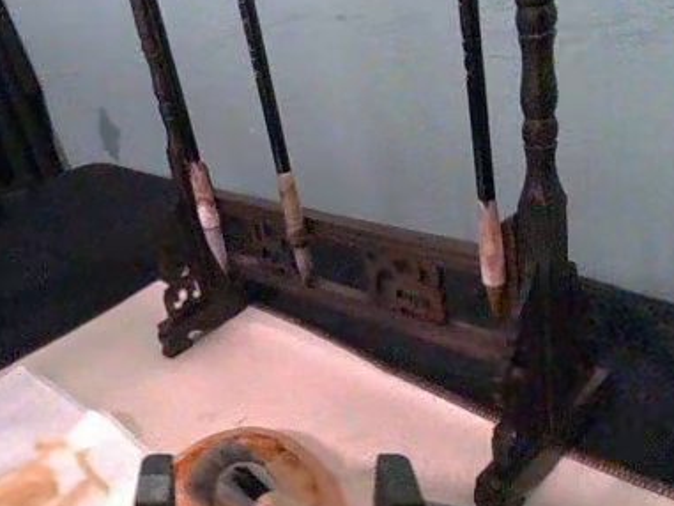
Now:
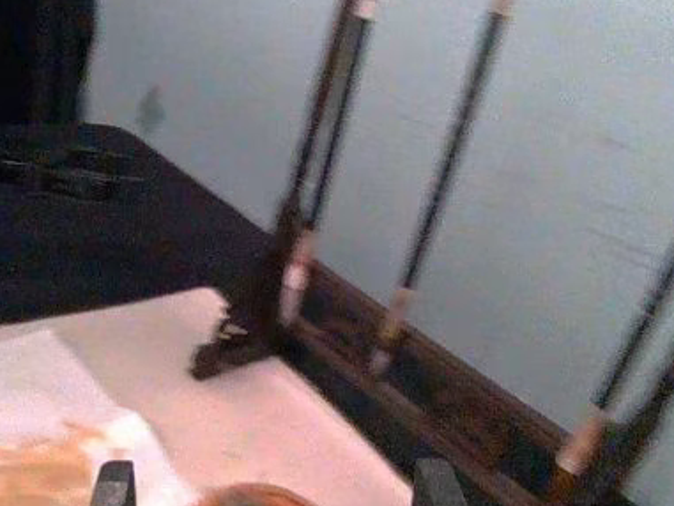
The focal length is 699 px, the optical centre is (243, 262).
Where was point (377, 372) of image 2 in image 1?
[305, 273]
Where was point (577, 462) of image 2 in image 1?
[494, 271]
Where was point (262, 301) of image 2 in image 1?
[201, 255]
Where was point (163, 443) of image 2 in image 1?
[130, 429]
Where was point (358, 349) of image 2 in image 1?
[288, 259]
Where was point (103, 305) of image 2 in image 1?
[76, 324]
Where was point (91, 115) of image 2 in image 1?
[68, 163]
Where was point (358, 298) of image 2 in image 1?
[263, 208]
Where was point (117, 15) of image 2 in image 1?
[45, 61]
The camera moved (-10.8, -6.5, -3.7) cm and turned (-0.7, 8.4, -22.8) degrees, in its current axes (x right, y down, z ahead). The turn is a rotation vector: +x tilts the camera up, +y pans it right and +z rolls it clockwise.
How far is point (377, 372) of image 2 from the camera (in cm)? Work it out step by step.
In image 1: (305, 273)
Lens distortion: small
Corrected for the turn = (305, 273) rotated by (0.7, -8.4, 22.8) degrees = (198, 268)
Disparity in x = 198 - 377 = -179 px
Pixels from centre = 198 - 243 = -45 px
Depth = (focal length × move right - pixels from centre × move ahead) / disparity = (699 × (-10.8) - (-45) × (-3.7)) / (-179) = (-7549.2 - 166.5) / (-179) = -7715.7 / (-179) = 43.1 cm
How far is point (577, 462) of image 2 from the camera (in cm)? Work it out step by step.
In image 1: (494, 271)
Lens distortion: small
Corrected for the turn = (494, 271) rotated by (0.7, -8.4, 22.8) degrees = (365, 336)
Disparity in x = 365 - 577 = -212 px
Pixels from centre = 365 - 243 = 122 px
Depth = (focal length × move right - pixels from centre × move ahead) / disparity = (699 × (-10.8) - 122 × (-3.7)) / (-212) = (-7549.2 - (-451.4)) / (-212) = -7097.8 / (-212) = 33.5 cm
